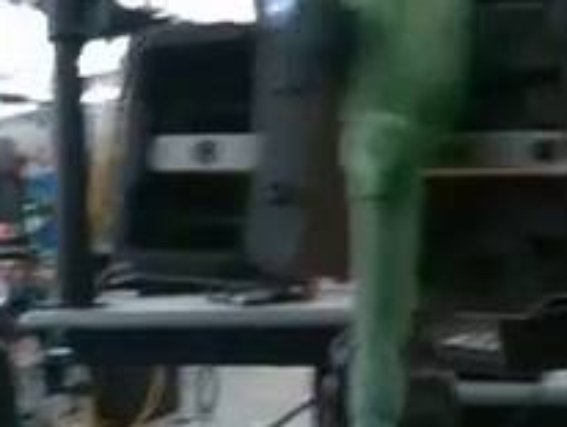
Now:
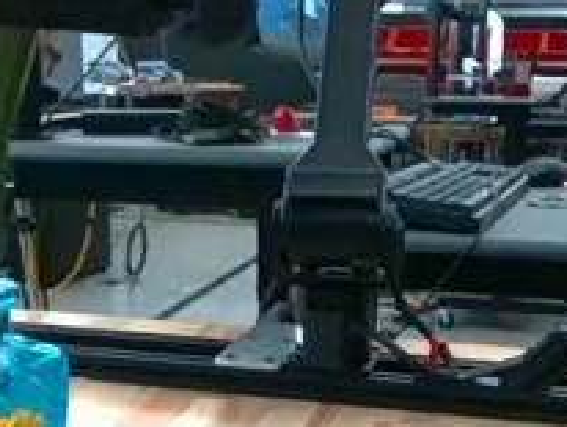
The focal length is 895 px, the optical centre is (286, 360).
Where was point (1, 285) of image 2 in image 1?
out of view
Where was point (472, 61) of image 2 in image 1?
hidden
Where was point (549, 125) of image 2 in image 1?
out of view
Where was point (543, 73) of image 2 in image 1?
out of view
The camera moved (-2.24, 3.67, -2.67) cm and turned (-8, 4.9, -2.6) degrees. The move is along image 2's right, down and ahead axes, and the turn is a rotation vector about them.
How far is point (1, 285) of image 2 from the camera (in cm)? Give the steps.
Same point in image 1: out of view, so can't triangulate
Depth by eye ≈ 42.3 cm
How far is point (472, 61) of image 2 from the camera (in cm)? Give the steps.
Same point in image 1: hidden, so can't triangulate
Depth by eye ≈ 463.1 cm
